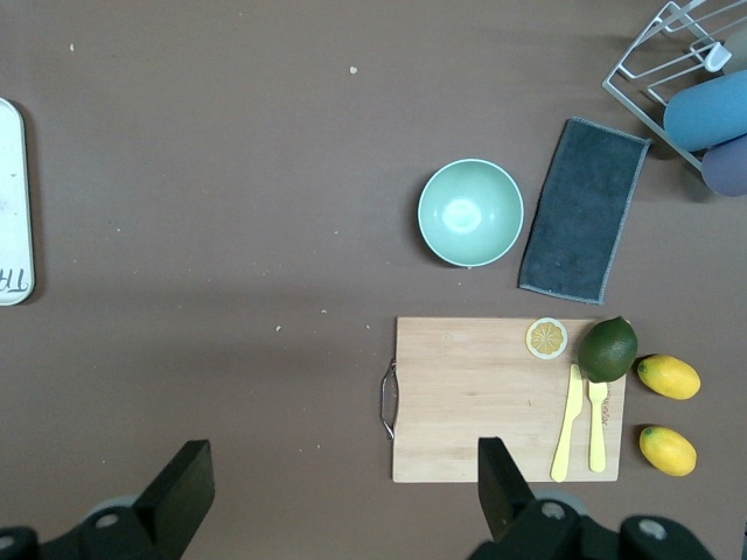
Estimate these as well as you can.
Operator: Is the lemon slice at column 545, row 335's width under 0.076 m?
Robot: yes
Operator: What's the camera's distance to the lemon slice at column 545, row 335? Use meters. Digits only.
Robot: 0.622
